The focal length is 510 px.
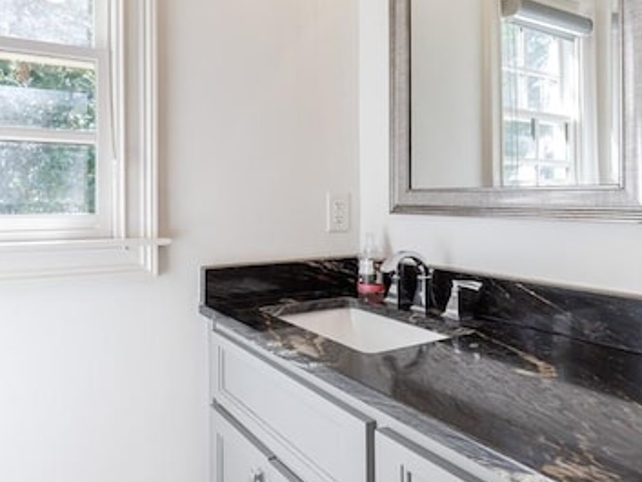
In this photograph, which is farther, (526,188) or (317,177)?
(317,177)

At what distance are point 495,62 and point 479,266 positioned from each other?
19.6 inches

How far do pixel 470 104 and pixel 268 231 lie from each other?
64cm

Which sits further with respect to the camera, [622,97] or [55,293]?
[55,293]

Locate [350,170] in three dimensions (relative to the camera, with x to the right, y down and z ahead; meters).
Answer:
(0.09, -0.23, 1.64)

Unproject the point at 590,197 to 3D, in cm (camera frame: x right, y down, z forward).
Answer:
(53, -9, 107)

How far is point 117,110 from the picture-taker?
4.02 ft

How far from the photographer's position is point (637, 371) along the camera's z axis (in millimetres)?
917

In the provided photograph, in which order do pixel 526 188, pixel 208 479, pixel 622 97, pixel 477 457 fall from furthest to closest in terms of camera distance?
pixel 208 479 > pixel 526 188 > pixel 622 97 > pixel 477 457

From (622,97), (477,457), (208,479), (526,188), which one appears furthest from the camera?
(208,479)

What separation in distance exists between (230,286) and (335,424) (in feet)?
2.05

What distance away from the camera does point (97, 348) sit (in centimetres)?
126

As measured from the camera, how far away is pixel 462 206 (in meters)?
1.33

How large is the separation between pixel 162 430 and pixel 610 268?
1.12 metres

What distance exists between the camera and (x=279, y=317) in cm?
131

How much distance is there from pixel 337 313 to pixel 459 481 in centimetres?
78

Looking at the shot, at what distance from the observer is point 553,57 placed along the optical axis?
112 cm

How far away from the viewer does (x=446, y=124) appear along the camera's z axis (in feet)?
4.50

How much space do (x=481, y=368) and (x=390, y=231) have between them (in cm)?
69

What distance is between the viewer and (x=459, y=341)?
3.66 ft

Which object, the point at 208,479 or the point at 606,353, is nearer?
the point at 606,353

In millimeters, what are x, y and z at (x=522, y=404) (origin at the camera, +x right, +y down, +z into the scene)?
(277, 224, 771)

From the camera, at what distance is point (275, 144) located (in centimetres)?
148
